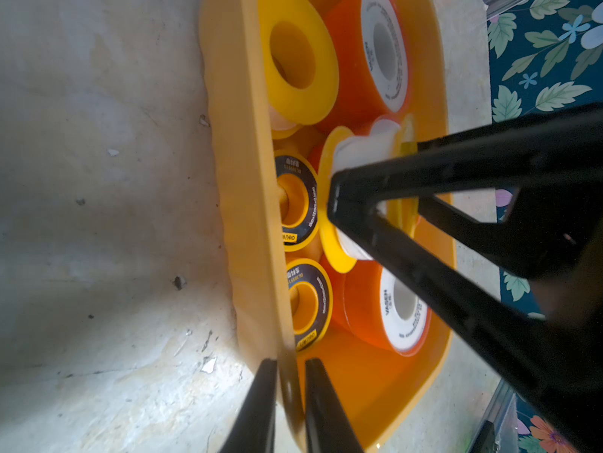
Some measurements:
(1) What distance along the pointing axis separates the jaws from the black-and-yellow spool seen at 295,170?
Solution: 2.7 inches
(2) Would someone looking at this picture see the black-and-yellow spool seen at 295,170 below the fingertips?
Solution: no
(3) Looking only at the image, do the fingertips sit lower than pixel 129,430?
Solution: no
